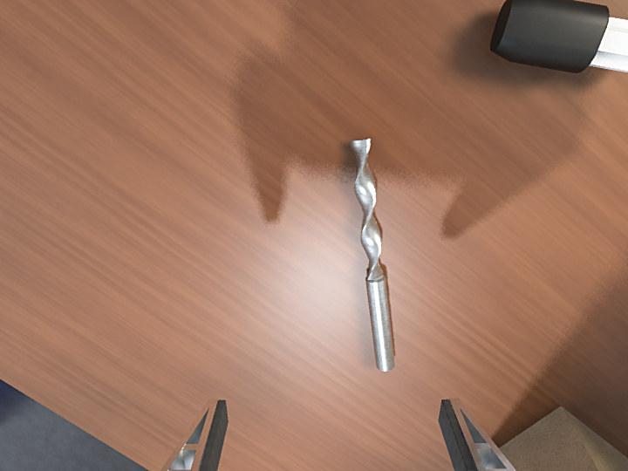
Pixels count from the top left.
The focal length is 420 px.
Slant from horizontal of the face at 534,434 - 90 degrees
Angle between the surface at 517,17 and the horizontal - 15 degrees
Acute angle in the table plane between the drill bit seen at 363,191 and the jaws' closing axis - 81 degrees
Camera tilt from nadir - 23 degrees
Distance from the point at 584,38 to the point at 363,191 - 7 centimetres
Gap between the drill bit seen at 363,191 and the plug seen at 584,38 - 4 centimetres
